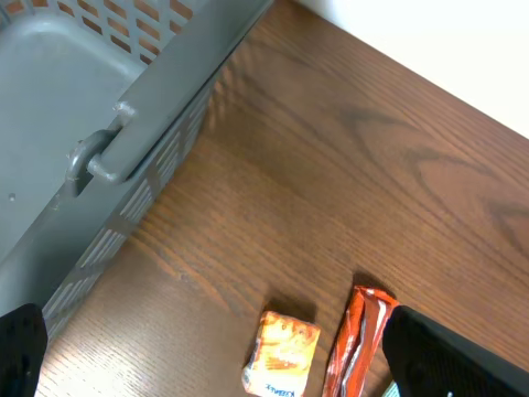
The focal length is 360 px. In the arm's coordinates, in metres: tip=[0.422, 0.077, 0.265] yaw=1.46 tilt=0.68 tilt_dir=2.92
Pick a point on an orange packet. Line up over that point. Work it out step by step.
Orange packet: at (277, 371)
Spot straight below the gripper: (187, 292)
Error right in the image ≈ 0.082 m
Error up in the image ≈ -0.068 m
Image right, in the arm's axes = (cos(yaw), sin(yaw)) = (cos(1.46), sin(1.46)) = (0.111, 0.994)
Image up, in the arm's axes = (-sin(yaw), cos(yaw)) = (-0.994, 0.111)
Move = error right * image right + error up * image up = 0.082 * (0.111, 0.994) + (-0.068) * (-0.994, 0.111) = (0.077, 0.074) m
Goal = tip + move = (0.422, 0.077) + (0.077, 0.074) = (0.499, 0.151) m
Length of the move = sqrt(0.077^2 + 0.074^2) = 0.107 m
Lined up before moving (within 0.02 m)? 0.107 >= 0.02, so no
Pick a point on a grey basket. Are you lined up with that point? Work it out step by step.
Grey basket: at (31, 103)
Spot straight below the gripper: (187, 292)
Error right in the image ≈ -0.153 m
Error up in the image ≈ 0.175 m
Image right, in the arm's axes = (cos(yaw), sin(yaw)) = (cos(1.46), sin(1.46)) = (0.111, 0.994)
Image up, in the arm's axes = (-sin(yaw), cos(yaw)) = (-0.994, 0.111)
Move = error right * image right + error up * image up = -0.153 * (0.111, 0.994) + 0.175 * (-0.994, 0.111) = (-0.191, -0.133) m
Goal = tip + move = (0.422, 0.077) + (-0.191, -0.133) = (0.231, -0.056) m
Length of the move = sqrt((-0.191)^2 + (-0.133)^2) = 0.233 m
Lined up (within 0.02 m)? 0.233 >= 0.02, so no
